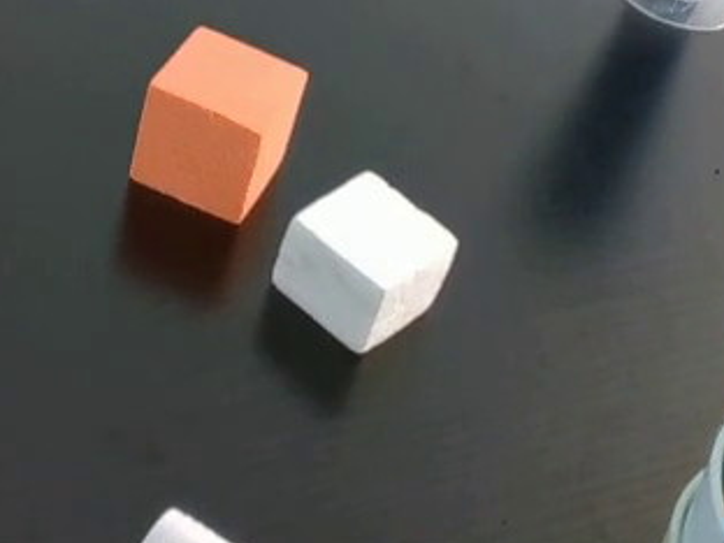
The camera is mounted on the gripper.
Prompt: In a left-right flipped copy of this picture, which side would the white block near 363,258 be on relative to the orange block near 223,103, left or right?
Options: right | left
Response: left

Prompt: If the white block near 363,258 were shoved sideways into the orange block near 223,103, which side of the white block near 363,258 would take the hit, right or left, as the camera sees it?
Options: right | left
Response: left

